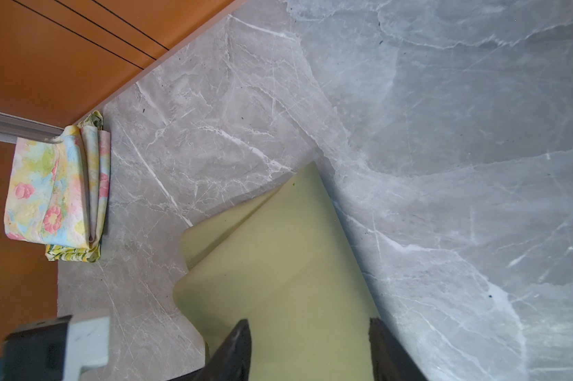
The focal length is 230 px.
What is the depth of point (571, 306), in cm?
14.4
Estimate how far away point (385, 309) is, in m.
0.192
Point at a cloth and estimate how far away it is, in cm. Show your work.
Pixel: (55, 210)
Edges: (49, 259), (65, 127)
Size in the image = sqrt((65 - 49)**2 + (259 - 127)**2) = 133 px
Physical size ~ 25.3 cm
Distance = focal length * physical size / size in the image = 230 * 25.3 / 133 = 43.8 cm
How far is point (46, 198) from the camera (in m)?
0.415
